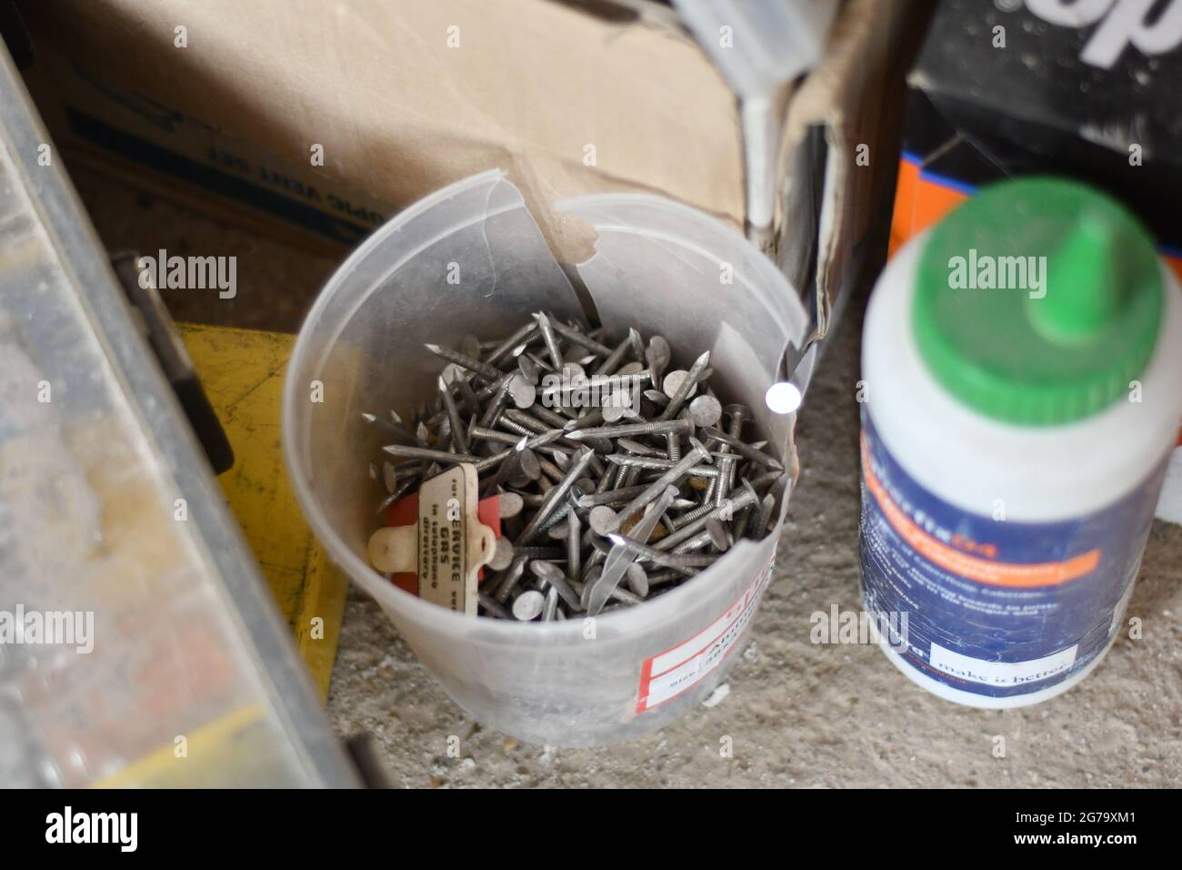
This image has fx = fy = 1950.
Ranking the plastic tub of nails at (496, 304) and the blue bottle label by distance from the camera, which comes out farther?
A: the blue bottle label
B: the plastic tub of nails
B: the plastic tub of nails

Ranking the pile of nails at (587, 465) and the green bottle cap by distance from the camera, which comes out farther?
A: the pile of nails
B: the green bottle cap
A: the pile of nails

I'd like the distance from the camera to the red and white sticker.
A: 54.7 centimeters
B: 103.8 centimeters
C: 197.1 centimeters
A: 54.7 centimeters

I want to know how far the point at (306, 401) is from the camera.
A: 26.9 centimeters
B: 54.7 centimeters
B: 54.7 centimeters

I'd like the distance from the camera to the point at (365, 425).
A: 152.9 centimeters
B: 58.8 centimeters
C: 94.8 centimeters
D: 36.4 centimeters
B: 58.8 centimeters

From the camera, how far is the point at (743, 729)?
A: 30.3 centimeters
B: 117.4 centimeters
C: 15.4 centimeters
D: 59.7 centimeters
D: 59.7 centimeters

